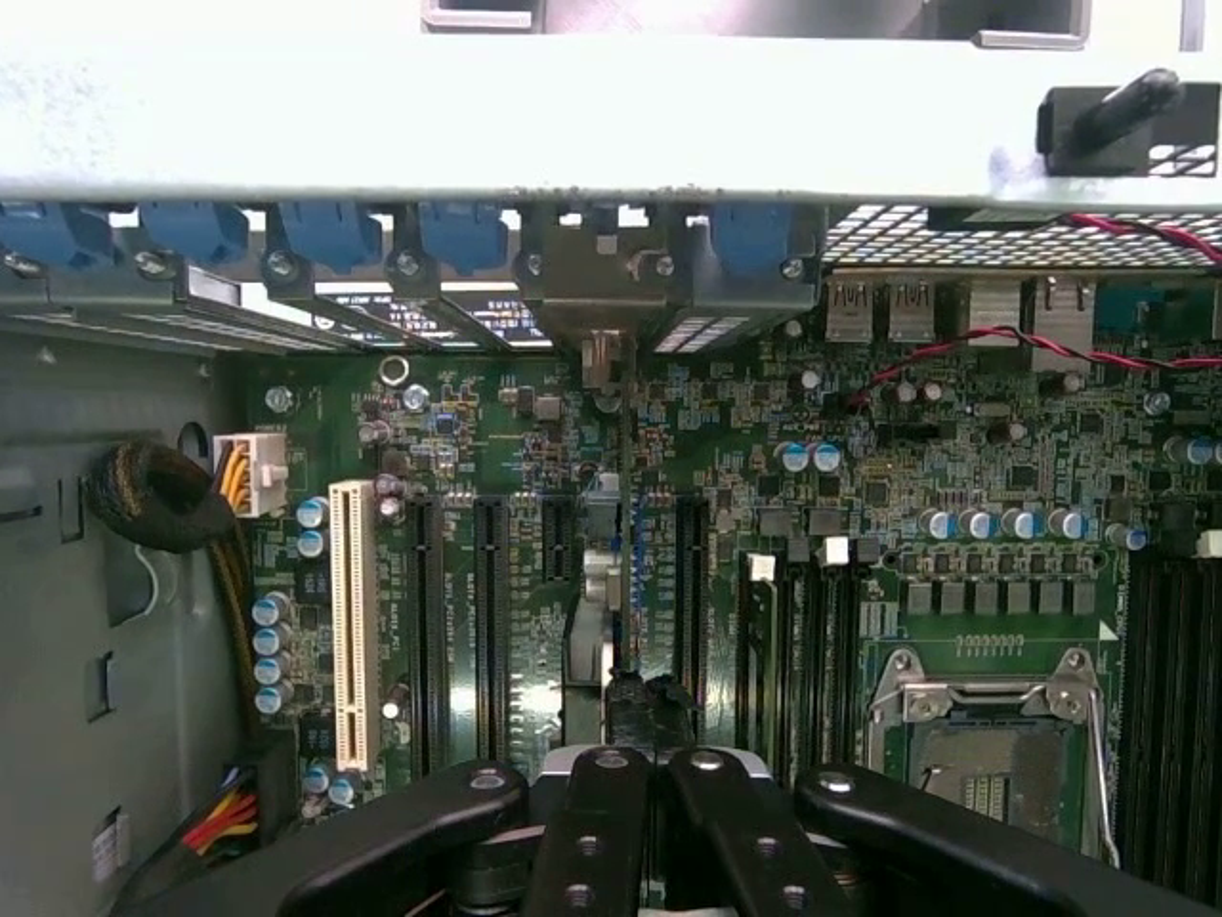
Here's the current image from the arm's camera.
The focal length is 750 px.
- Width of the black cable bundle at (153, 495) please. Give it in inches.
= 1.2
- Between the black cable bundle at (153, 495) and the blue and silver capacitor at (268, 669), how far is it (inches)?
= 3.1
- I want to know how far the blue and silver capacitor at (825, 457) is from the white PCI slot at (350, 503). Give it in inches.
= 5.6
